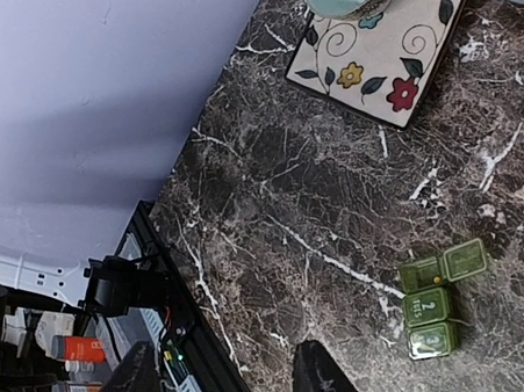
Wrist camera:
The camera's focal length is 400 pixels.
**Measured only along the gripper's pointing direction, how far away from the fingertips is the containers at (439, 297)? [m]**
Roughly 0.142 m

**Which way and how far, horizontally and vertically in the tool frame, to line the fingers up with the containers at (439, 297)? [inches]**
6.9 in right / 5.4 in down

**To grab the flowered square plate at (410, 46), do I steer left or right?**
Right

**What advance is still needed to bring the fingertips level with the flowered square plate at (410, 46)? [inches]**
Roughly 13.1 in

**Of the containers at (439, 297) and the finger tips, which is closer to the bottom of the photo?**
The finger tips

